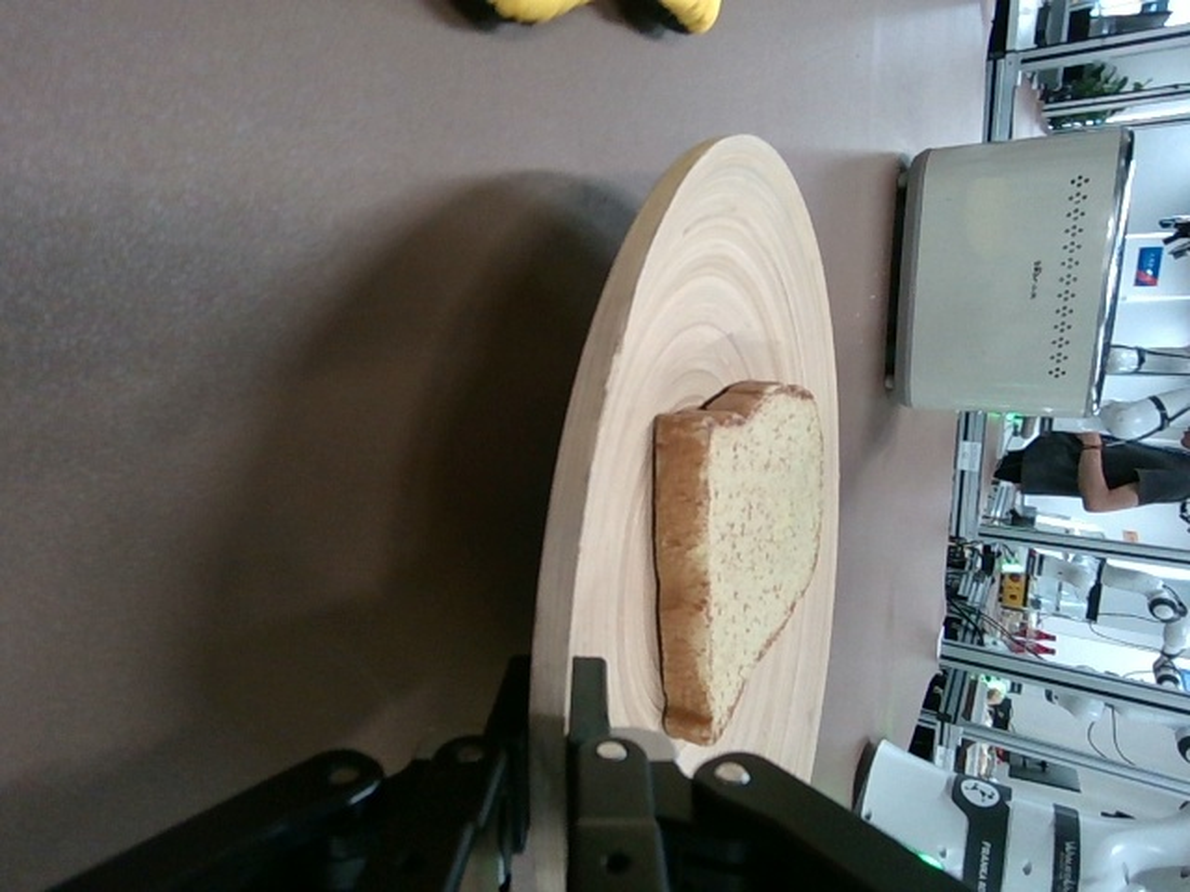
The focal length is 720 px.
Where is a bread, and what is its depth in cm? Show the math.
Location: (737, 463)
Edges: (739, 383), (739, 699)
Size in pixels = 699 - 383 = 316 px
Real size ≈ 11.3 cm
Depth = focal length * real size / size in pixels = 720 * 11.3 / 316 = 25.7 cm
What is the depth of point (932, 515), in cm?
111.7
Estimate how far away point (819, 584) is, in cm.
35.7
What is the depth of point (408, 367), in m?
0.186
